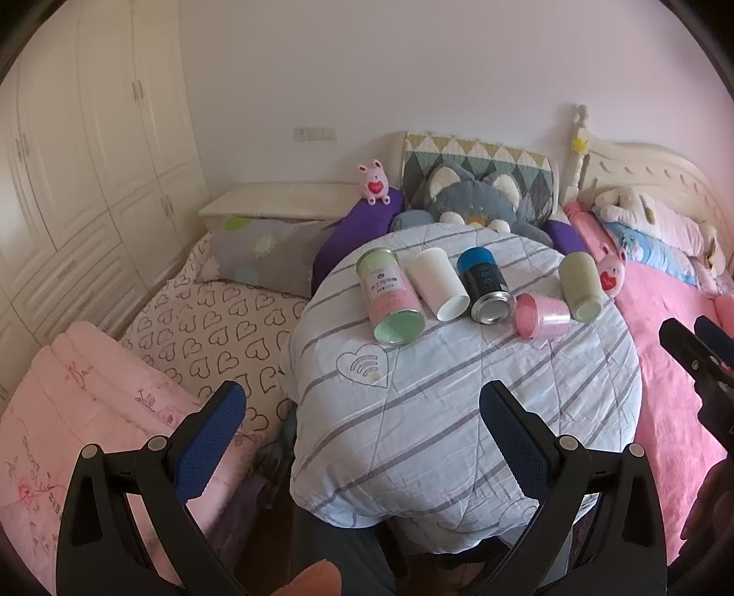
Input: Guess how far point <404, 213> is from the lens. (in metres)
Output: 0.994 m
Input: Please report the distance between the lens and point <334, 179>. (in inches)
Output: 56.8 in
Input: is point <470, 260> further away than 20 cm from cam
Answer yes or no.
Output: Yes
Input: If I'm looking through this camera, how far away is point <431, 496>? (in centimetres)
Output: 22.1 cm
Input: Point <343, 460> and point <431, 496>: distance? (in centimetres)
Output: 10.1 cm
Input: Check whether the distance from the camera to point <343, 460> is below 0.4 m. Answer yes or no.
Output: Yes
